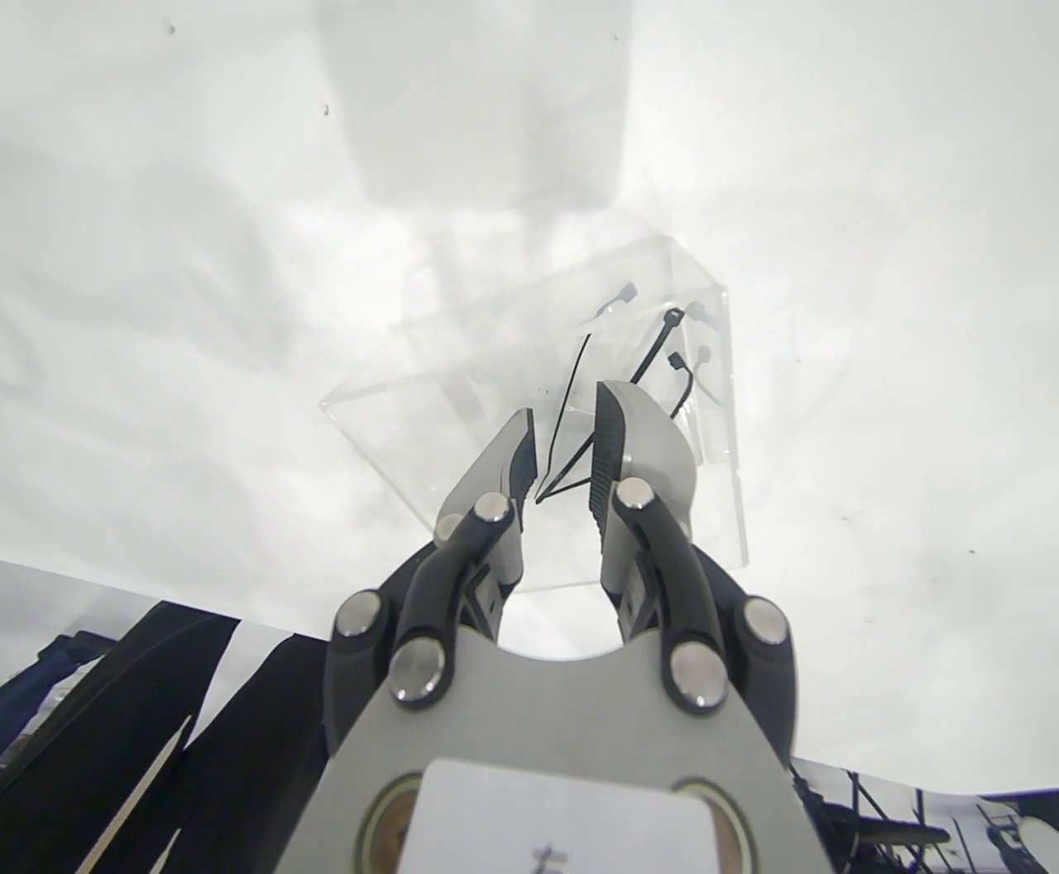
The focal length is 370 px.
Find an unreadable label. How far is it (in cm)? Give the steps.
Location: (548, 818)
Edges: (411, 816), (714, 816)
Span in pixels = 714 - 411 = 303 px
Actual span ≈ 3.8 cm
Depth = focal length * actual span / span in pixels = 370 * 3.8 / 303 = 4.6 cm
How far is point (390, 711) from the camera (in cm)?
5.6
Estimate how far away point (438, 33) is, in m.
0.078
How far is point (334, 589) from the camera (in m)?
0.222
